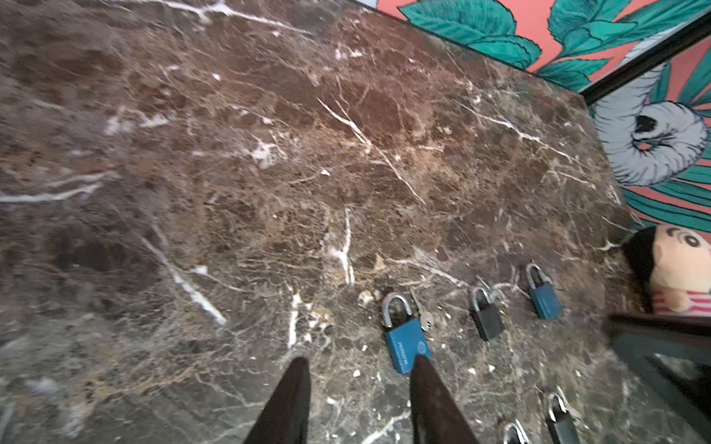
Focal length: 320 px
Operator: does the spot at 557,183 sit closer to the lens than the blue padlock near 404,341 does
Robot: No
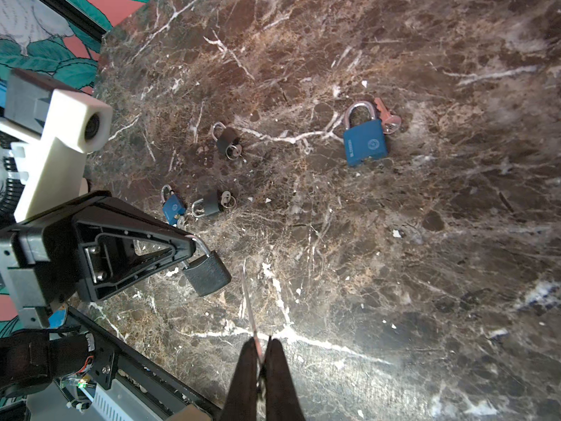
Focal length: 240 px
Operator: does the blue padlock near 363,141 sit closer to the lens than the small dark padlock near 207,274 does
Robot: No
